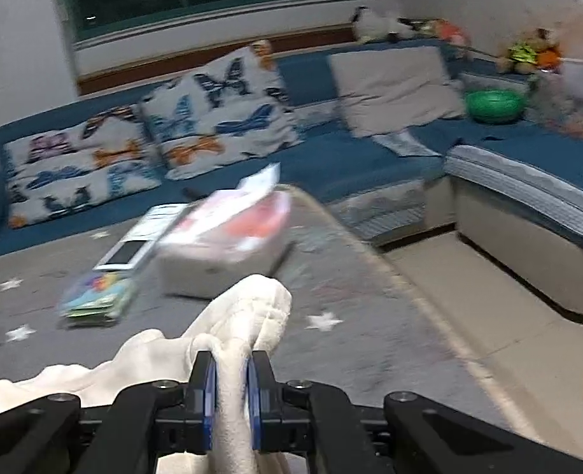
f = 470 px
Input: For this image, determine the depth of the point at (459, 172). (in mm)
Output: About 1589 millimeters.
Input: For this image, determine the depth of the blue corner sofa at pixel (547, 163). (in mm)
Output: About 1388 millimeters.
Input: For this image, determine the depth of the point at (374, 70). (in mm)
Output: About 2106 millimeters.
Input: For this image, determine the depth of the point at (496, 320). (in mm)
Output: About 1330 millimeters.
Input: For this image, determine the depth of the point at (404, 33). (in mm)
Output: About 2250 millimeters.
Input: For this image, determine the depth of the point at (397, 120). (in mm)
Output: About 2033 millimeters.
